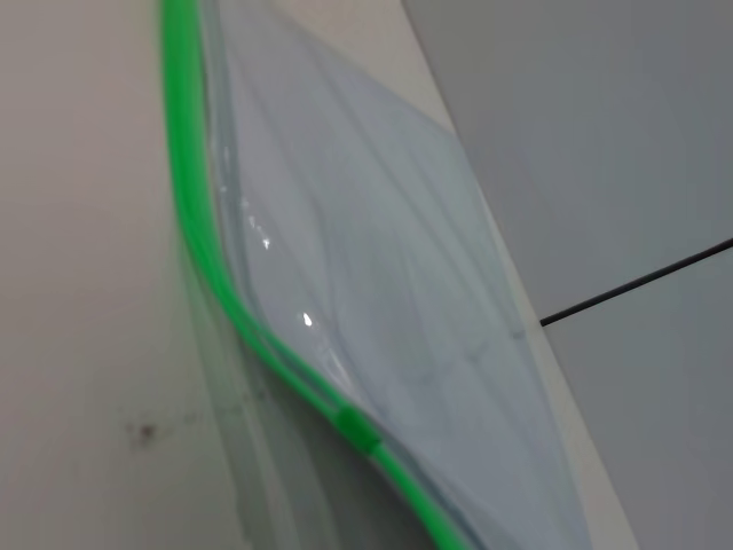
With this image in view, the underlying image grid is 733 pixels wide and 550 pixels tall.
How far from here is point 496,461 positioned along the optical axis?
32.4cm

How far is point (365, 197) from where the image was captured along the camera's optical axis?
1.076 ft

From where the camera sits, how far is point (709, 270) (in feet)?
1.27

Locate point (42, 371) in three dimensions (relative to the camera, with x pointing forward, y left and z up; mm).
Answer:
(165, 78, -22)

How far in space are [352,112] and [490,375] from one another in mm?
152

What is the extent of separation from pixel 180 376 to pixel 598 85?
1.080 feet

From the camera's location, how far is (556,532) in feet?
1.12

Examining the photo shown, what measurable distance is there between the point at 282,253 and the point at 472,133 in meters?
0.26

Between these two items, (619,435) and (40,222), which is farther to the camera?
(619,435)

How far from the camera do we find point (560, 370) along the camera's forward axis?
43.6 cm

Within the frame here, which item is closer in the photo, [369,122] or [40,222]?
[40,222]

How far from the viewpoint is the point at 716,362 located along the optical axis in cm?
38.9

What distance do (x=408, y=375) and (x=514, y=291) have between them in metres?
0.16

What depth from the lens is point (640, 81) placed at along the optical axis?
1.336 ft

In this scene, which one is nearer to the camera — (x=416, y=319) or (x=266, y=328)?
(x=266, y=328)

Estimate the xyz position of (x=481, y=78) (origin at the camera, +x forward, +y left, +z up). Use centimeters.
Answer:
(47.4, -7.3, 13.5)

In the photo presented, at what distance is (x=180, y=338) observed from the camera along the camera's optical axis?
201mm

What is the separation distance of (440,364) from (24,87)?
0.20m

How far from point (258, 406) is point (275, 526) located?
0.116 ft

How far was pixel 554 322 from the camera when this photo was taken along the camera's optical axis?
440mm

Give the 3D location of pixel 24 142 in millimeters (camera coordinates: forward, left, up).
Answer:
(189, 94, 36)
